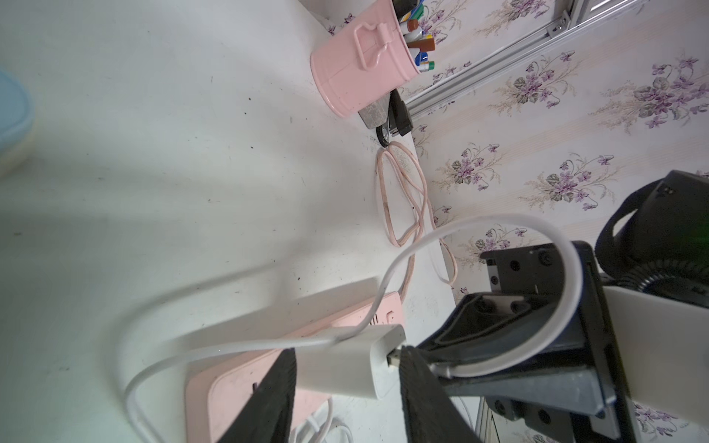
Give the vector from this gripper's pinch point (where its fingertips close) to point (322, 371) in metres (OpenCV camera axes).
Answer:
(-0.015, 0.027, 0.039)

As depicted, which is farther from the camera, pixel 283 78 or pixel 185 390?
pixel 283 78

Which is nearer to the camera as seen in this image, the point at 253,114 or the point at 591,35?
the point at 253,114

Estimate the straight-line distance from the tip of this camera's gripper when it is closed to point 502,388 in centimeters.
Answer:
7.5

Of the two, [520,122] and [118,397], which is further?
[520,122]

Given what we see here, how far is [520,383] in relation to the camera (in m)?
0.114

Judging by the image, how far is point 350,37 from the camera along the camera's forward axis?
284 mm

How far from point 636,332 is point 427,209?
0.515 meters

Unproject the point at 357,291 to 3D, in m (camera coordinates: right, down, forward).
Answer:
(0.008, 0.077, 0.280)

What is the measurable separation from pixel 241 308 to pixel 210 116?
129 mm

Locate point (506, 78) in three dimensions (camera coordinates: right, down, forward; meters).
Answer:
(0.397, -0.332, 0.632)

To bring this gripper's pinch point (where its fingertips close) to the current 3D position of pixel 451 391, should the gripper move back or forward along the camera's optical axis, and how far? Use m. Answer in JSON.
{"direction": "forward", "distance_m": 0.018}

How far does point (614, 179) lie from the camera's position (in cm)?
53.3

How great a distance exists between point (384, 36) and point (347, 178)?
0.496 feet

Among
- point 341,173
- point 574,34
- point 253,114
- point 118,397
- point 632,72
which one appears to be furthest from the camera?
point 574,34

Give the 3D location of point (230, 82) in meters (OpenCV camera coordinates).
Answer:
(-0.098, -0.104, 0.204)

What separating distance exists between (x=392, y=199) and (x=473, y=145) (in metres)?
0.381

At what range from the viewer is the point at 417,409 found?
2.86 inches

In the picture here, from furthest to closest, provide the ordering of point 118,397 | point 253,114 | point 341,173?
point 341,173
point 253,114
point 118,397

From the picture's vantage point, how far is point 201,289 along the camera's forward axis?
5.80 inches

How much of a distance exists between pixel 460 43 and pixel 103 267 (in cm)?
69.5

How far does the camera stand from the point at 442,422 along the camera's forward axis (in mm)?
61

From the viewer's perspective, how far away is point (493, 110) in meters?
0.649

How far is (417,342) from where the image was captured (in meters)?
0.378

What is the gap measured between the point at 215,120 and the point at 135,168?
66 mm

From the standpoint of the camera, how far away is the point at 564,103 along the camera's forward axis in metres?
0.574

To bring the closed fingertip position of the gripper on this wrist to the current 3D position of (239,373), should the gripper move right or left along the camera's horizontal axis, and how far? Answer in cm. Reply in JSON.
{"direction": "left", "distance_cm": 5.7}
